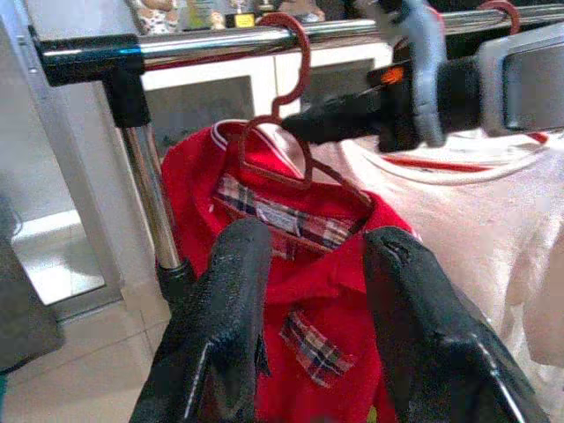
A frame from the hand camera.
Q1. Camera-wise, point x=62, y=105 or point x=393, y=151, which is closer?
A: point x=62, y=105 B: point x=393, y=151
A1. B

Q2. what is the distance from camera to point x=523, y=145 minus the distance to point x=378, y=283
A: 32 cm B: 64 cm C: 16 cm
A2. A

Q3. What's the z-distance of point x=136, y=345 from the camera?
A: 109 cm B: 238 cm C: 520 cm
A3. A

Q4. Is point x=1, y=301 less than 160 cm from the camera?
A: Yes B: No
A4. A

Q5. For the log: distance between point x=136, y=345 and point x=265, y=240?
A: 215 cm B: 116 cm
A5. B

